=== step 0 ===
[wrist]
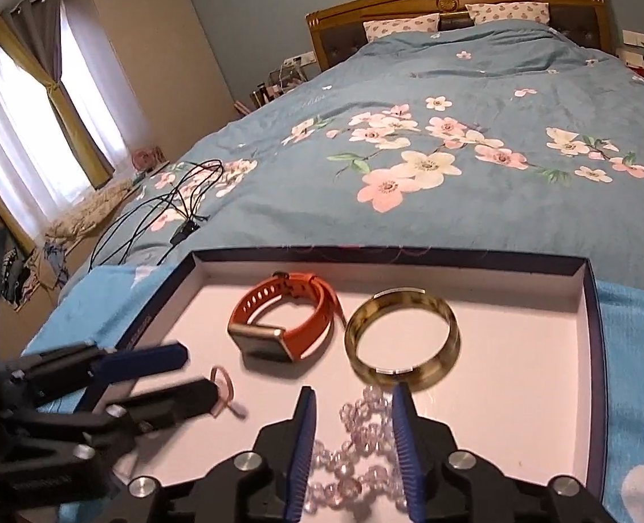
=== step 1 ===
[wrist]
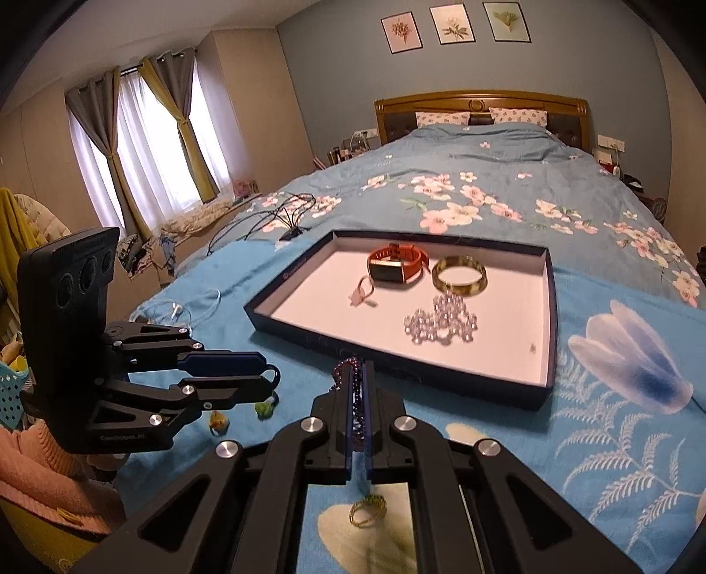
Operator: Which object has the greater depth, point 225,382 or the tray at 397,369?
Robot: the tray at 397,369
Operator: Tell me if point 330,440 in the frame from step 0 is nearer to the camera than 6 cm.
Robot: nope
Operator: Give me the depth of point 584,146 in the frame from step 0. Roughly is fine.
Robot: 48 cm
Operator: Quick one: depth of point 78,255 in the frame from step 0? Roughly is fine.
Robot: 178 cm
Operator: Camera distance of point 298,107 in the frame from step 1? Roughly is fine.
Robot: 235 cm
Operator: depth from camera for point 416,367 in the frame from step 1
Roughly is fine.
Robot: 19 cm
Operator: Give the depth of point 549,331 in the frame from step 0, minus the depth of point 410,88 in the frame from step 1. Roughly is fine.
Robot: -157 cm
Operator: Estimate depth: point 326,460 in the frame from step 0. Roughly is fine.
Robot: 15 cm
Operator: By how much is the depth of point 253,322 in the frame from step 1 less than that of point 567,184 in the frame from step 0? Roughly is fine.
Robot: 8 cm
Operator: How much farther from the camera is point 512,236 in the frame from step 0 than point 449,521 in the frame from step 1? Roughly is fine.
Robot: 28 cm
